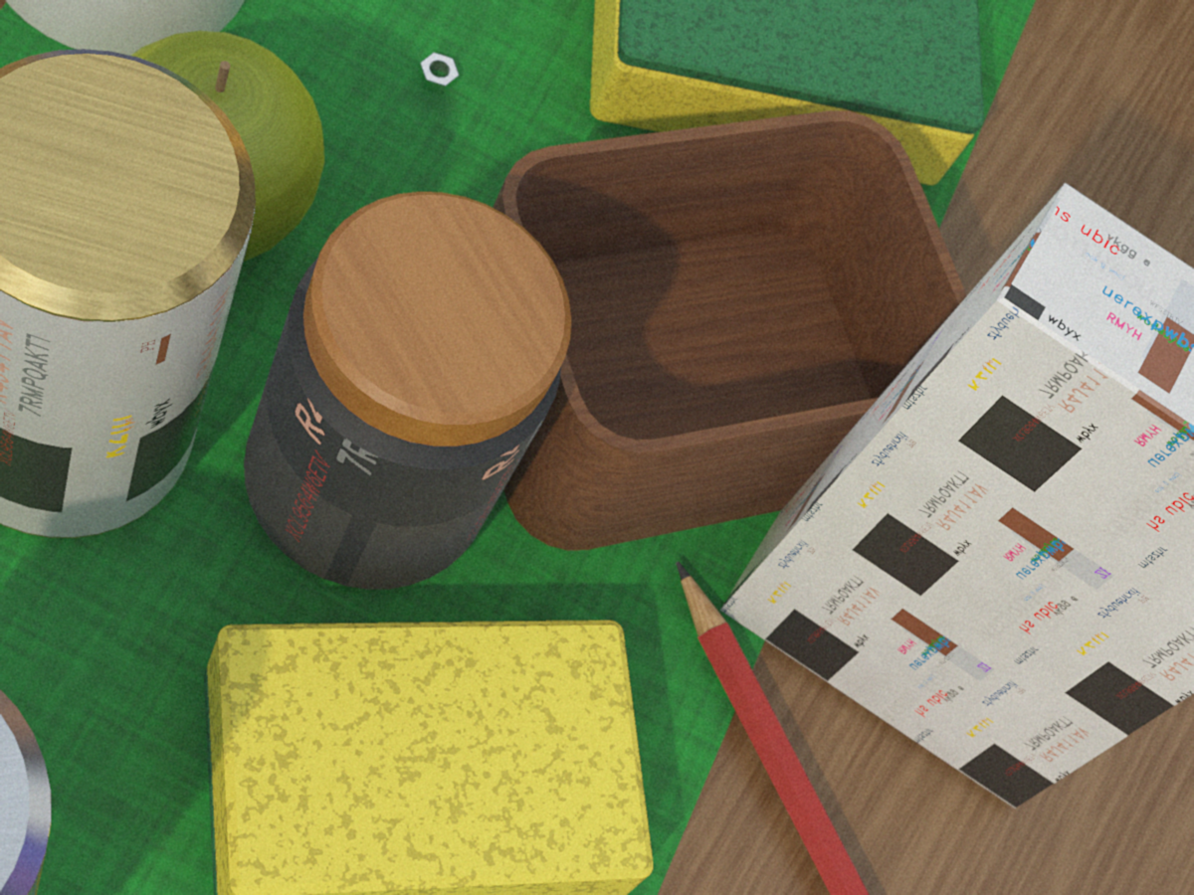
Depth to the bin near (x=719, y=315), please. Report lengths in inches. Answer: Estimated at 24.7 inches.
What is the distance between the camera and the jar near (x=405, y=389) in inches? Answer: Somewhere near 18.9 inches.
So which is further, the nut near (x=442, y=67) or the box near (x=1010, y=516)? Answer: The nut is further.
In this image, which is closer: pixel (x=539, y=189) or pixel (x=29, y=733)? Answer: That's pixel (x=29, y=733).
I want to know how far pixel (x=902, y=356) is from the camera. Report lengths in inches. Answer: Pixel (x=902, y=356) sits about 24.0 inches away.
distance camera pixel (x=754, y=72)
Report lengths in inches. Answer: Maybe 24.8 inches.
